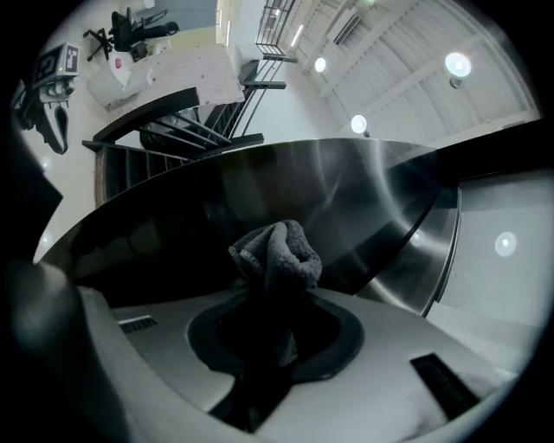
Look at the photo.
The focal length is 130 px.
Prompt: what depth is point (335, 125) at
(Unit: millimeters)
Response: Somewhere near 3946 millimeters.

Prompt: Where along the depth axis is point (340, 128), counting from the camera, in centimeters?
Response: The depth is 399.2 centimeters.

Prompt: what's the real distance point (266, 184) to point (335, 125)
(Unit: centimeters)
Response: Looks like 541.7 centimeters.

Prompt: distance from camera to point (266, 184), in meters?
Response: Approximately 0.130 meters.

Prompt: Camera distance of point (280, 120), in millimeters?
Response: Point (280, 120) sits about 3336 millimeters away.

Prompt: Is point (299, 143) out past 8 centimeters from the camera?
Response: Yes

